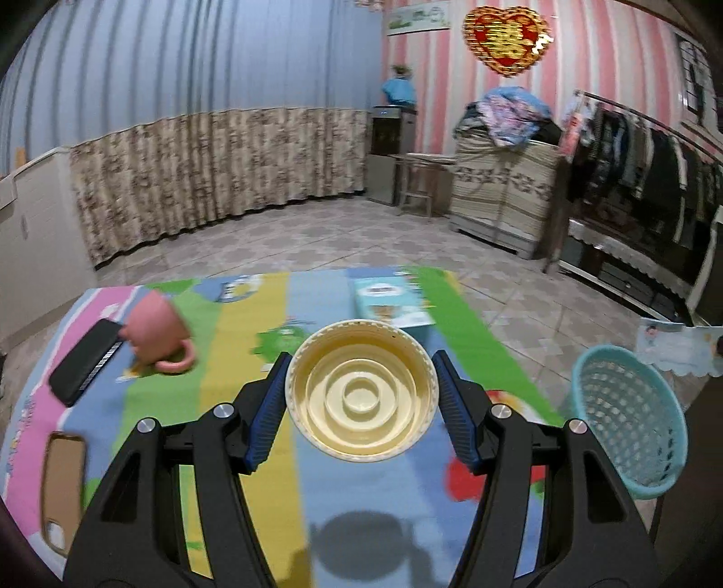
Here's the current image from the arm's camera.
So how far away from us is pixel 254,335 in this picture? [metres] 0.32 metres
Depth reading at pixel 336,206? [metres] 2.58 metres
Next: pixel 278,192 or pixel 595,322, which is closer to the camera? pixel 595,322
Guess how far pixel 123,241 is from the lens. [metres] 1.53 metres
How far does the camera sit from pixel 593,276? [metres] 1.46 metres
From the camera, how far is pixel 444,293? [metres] 0.43 metres
